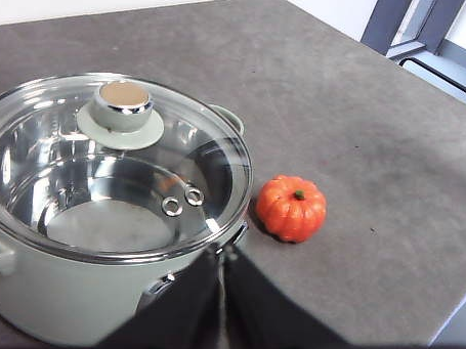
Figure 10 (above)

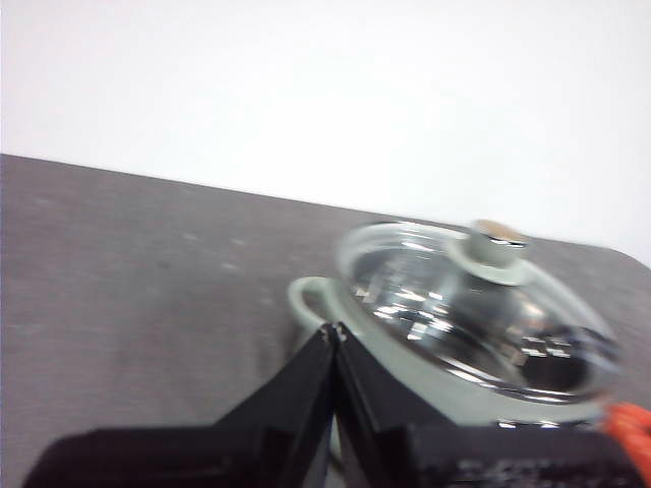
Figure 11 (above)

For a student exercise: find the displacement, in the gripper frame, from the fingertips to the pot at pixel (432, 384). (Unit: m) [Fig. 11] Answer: The pot at pixel (432, 384) is 0.062 m to the right, 0.112 m down and 0.126 m forward.
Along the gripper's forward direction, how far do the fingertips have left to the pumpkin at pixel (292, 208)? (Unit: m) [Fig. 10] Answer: About 0.363 m.
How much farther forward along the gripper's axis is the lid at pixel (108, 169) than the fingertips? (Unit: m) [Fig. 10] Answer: The lid at pixel (108, 169) is 0.349 m ahead.
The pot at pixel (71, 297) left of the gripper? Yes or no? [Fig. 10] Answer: yes
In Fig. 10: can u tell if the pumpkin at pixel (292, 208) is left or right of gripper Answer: I'd say right.
